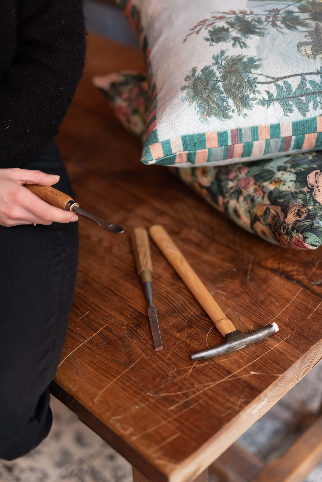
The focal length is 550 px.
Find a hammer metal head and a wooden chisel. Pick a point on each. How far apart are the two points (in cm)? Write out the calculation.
Hammer metal head: pixel (235, 342), depth ≈ 74.4 cm
Wooden chisel: pixel (146, 278), depth ≈ 86.2 cm
Gap across the image ≈ 14.6 cm
Depth gap = 86.2 - 74.4 = 11.8 cm
Total distance = √(gap across the image² + depth gap²) = √(14.6² + 11.8²) = 18.8 cm
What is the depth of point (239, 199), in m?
0.900
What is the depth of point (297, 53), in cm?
80.0
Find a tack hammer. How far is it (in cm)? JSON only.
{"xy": [206, 301], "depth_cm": 81.6}
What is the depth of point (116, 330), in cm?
80.2
